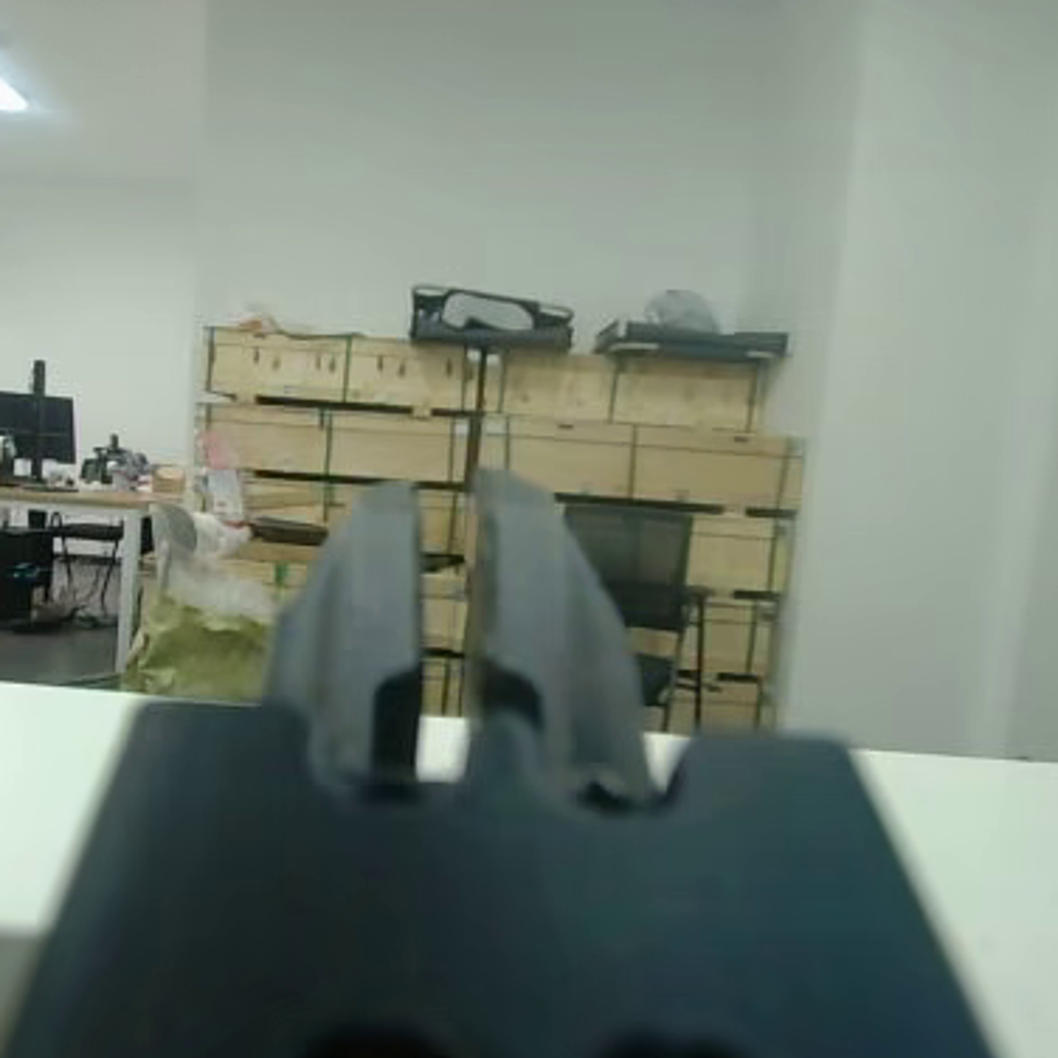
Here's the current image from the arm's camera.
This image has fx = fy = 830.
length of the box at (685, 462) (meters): 0.43
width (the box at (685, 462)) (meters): 0.21
